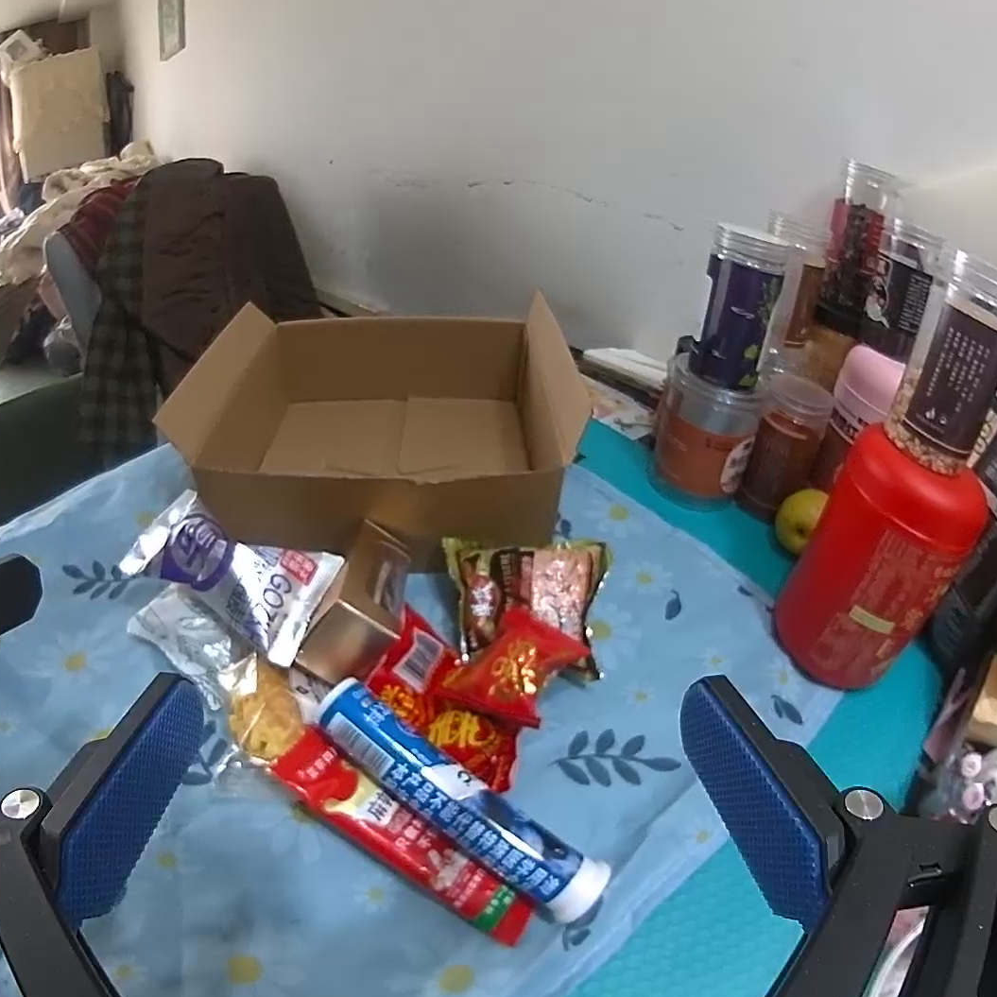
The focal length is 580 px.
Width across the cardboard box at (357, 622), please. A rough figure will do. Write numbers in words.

four centimetres

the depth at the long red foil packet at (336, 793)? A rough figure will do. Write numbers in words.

twenty-three centimetres

